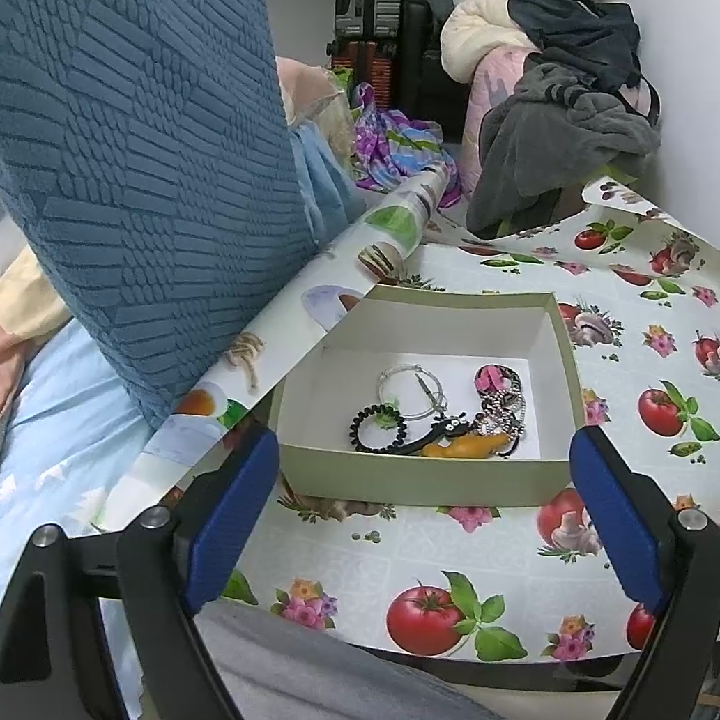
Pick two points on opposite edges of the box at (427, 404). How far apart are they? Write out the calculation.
Physical size ~ 19.5 cm
Edge pixels: (423, 505), (433, 291)
Apparent size = sqrt((433 - 423)**2 + (505 - 291)**2) = 214 px
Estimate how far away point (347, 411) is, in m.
0.423
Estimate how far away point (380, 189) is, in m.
1.414
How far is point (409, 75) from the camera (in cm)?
146.4
